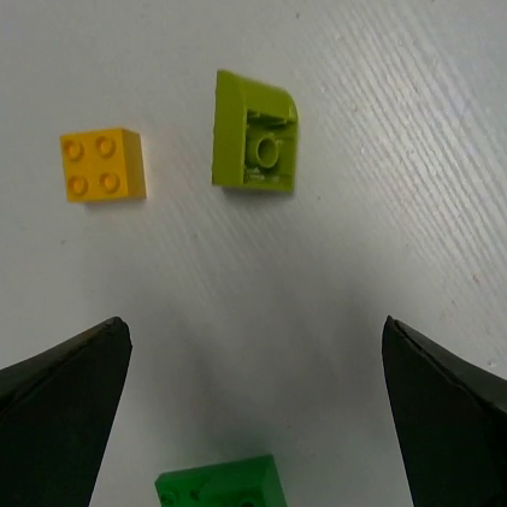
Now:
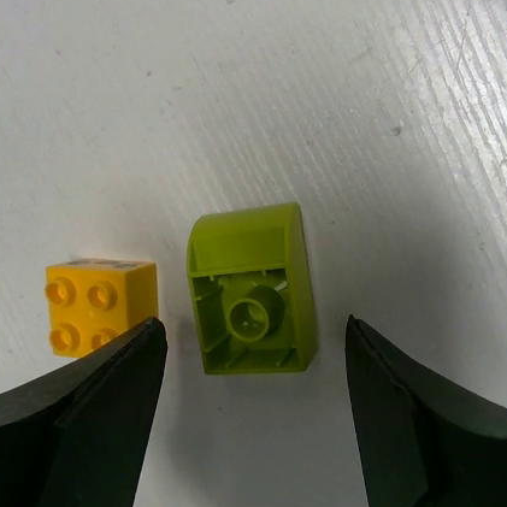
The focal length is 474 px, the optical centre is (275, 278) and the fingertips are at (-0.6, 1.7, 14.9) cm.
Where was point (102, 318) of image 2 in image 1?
[105, 165]
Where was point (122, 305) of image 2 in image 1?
[120, 153]
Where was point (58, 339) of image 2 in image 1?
[72, 187]
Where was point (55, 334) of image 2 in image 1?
[70, 182]
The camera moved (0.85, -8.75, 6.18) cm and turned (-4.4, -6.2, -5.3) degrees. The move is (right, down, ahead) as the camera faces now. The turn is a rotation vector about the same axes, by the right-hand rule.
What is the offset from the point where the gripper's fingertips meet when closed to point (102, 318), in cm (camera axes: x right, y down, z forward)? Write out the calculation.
Match in image 1: (105, 165)
Lens distortion: small
Without the rotation = (105, 165) rotated by (4.4, 6.2, 5.3) degrees = (170, 117)
Shift in y = 117 − 318 = -201 px
Pixels from centre = 117 − 278 = -161 px
Depth = (focal length × move down − pixels from centre × move ahead) / shift = (474 × (-8.75) − (-161) × 6.18) / (-201) = (-4147.5 − (-994.98)) / (-201) = -3152.52 / (-201) = 15.7 cm
Right of the camera = (x − centre x) × depth / focal length = (102 − 275) × 15.7 / 474 = -5.7 cm
Down from the camera = (y − centre y) × depth / focal length = (318 − 278) × 15.7 / 474 = 1.3 cm
From the fingertips = (right, down, depth) − fingertips = (-5.7, 1.3, 15.7) − (-0.6, 1.7, 14.9) = (-5.1, -0.4, 0.8) cm
Between the fingers? no
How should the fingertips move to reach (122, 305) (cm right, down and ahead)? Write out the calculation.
Match in image 1: (120, 153)
Lens distortion: small
Without the rotation = (120, 153) rotated by (4.4, 6.2, 5.3) degrees = (186, 106)
Shift in y = 106 − 305 = -199 px
Pixels from centre = 106 − 278 = -172 px
Depth = (focal length × move down − pixels from centre × move ahead) / shift = (474 × (-8.75) − (-172) × 6.18) / (-199) = (-4147.5 − (-1062.96)) / (-199) = -3084.54 / (-199) = 15.5 cm
Right of the camera = (x − centre x) × depth / focal length = (122 − 275) × 15.5 / 474 = -5.0 cm
Down from the camera = (y − centre y) × depth / focal length = (305 − 278) × 15.5 / 474 = 0.9 cm
From the fingertips = (right, down, depth) − fingertips = (-5.0, 0.9, 15.5) − (-0.6, 1.7, 14.9) = (-4.4, -0.8, 0.6) cm
Between the fingers? maybe
